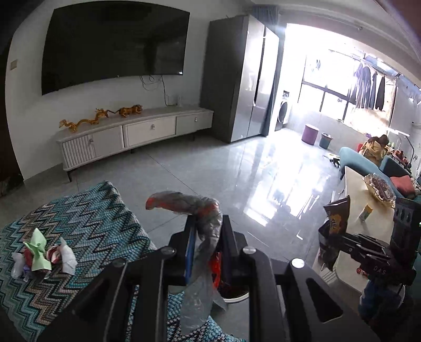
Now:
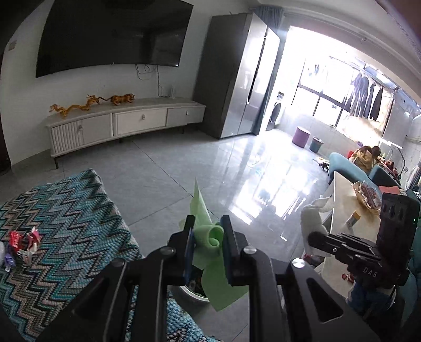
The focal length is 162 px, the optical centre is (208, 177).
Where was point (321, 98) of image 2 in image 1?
[326, 93]
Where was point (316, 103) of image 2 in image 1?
[322, 98]
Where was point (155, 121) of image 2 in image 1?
[165, 130]
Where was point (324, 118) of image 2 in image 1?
[331, 113]
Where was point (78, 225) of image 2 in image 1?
[99, 234]
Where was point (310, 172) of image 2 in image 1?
[321, 169]
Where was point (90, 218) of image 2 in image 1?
[110, 227]
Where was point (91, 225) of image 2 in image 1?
[112, 233]
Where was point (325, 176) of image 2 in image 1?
[337, 172]
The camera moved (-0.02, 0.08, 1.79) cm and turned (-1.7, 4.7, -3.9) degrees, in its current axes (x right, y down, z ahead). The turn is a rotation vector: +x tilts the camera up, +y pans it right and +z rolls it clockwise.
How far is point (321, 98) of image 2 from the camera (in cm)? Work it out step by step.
Same point in image 1: (326, 93)
Lens distortion: too large to triangulate
Depth by eye ≈ 267.7 cm
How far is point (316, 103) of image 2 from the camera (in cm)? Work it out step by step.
Same point in image 1: (322, 98)
Lens distortion: too large to triangulate
Depth by eye ≈ 280.2 cm
